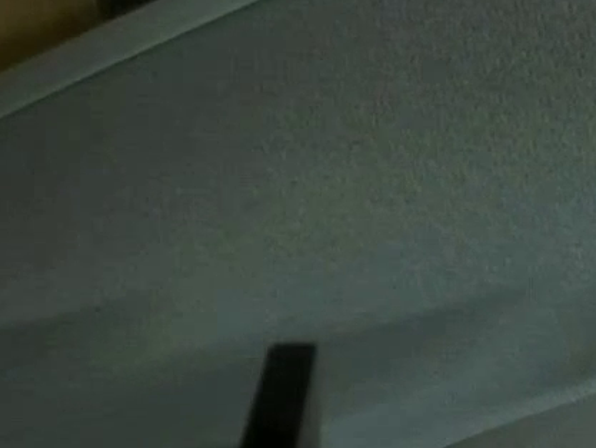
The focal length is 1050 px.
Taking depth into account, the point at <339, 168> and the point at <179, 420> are 9 centimetres apart.
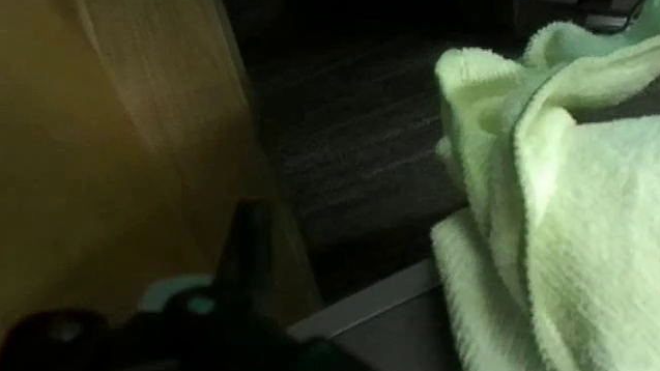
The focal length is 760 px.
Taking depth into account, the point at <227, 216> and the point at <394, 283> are 40 centimetres apart.
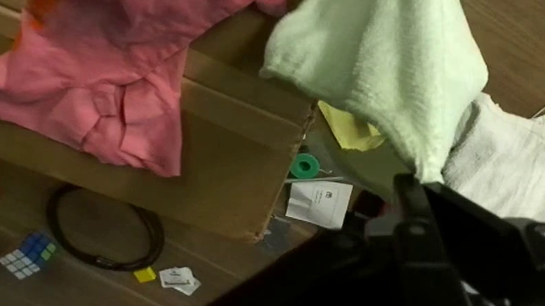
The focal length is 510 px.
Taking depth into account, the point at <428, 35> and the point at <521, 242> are 8 centimetres apart.
